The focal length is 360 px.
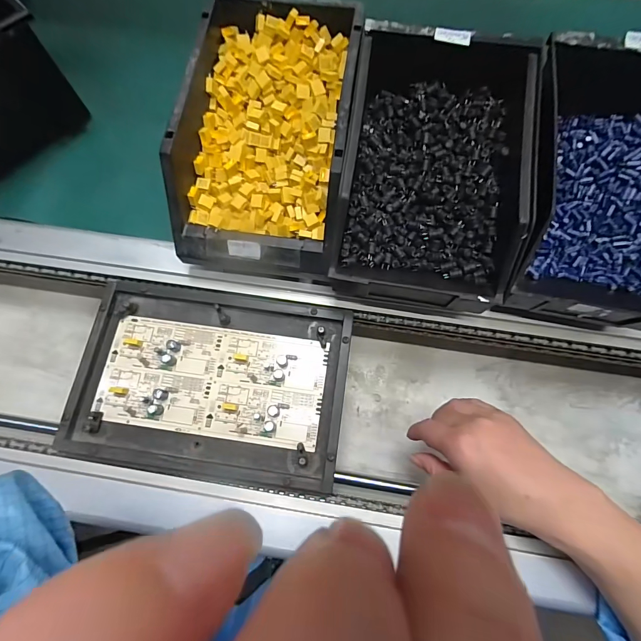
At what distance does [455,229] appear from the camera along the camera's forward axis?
1.067 ft

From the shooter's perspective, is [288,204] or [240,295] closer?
[288,204]

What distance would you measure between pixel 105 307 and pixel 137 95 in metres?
0.319

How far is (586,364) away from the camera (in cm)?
40.2

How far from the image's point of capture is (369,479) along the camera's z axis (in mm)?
422

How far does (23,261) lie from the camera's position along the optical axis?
15.85 inches

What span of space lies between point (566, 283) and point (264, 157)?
1.025 ft

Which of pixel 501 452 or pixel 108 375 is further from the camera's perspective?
pixel 108 375

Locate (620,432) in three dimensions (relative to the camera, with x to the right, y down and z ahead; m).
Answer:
(0.364, 0.136, 0.437)

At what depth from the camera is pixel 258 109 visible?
1.174 feet

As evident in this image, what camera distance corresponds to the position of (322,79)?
331mm

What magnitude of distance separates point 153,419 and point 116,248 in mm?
189

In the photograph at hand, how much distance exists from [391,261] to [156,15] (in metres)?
0.519

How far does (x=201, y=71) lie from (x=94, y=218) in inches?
9.01

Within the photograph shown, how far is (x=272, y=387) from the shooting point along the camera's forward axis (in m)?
0.351

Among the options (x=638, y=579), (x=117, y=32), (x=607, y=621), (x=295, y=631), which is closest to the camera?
(x=295, y=631)

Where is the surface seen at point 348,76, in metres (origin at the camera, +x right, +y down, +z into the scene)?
(0.024, -0.209, 0.308)

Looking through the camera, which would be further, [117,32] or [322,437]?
[117,32]

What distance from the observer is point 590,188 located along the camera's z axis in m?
0.357

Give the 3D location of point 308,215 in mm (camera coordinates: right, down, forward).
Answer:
(-11, -97, 334)

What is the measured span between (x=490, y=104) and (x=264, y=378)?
340 mm

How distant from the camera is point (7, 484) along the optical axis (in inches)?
6.17

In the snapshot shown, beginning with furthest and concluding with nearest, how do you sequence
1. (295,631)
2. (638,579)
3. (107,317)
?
(107,317), (638,579), (295,631)
